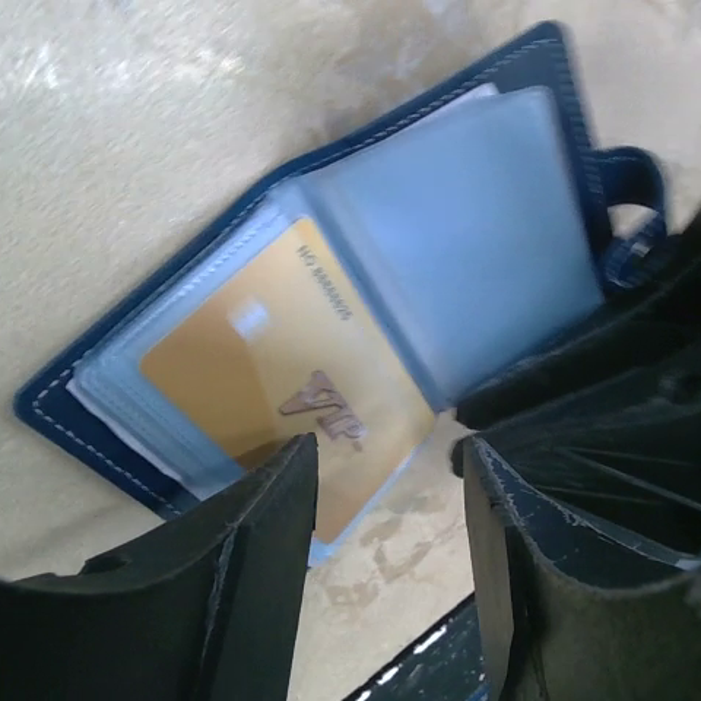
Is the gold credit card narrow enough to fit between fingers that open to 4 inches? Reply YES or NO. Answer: YES
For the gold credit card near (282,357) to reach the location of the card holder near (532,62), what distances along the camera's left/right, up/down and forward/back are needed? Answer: right by 2.6 inches, then up by 3.3 inches, then forward by 0.5 inches
